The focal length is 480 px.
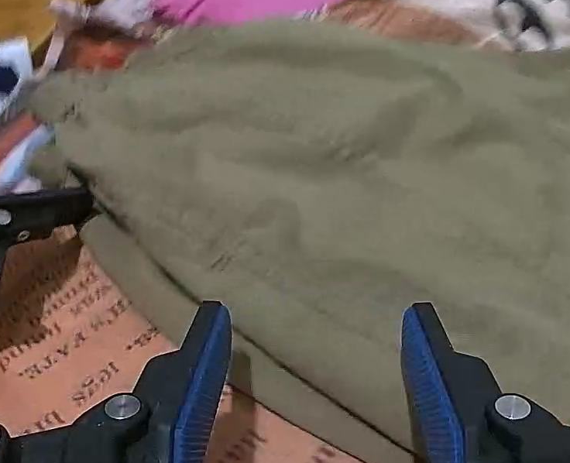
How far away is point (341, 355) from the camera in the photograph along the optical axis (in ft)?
0.45

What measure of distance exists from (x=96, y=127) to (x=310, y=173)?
108 mm

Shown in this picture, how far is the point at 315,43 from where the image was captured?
22.1cm

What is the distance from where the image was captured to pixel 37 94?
0.780 feet

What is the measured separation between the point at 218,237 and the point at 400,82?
4.15 inches

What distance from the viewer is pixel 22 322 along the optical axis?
15.9cm

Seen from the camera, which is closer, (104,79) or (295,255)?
(295,255)

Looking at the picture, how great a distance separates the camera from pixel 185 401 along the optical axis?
0.274 feet

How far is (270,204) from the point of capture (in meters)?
0.17

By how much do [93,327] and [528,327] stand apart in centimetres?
15.2

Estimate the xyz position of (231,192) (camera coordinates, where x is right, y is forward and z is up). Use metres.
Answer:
(-0.019, 0.171, 0.014)

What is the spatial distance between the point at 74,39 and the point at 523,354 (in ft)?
1.59

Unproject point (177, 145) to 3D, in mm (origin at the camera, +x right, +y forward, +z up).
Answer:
(-45, 194, 35)

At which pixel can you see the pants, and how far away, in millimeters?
(428, 183), 176 millimeters

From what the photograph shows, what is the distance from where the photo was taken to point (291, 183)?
0.568ft

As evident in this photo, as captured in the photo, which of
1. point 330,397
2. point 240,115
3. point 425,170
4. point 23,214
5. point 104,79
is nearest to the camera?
point 330,397

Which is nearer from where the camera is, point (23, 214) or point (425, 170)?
point (23, 214)

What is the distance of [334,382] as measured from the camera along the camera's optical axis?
13.3 centimetres
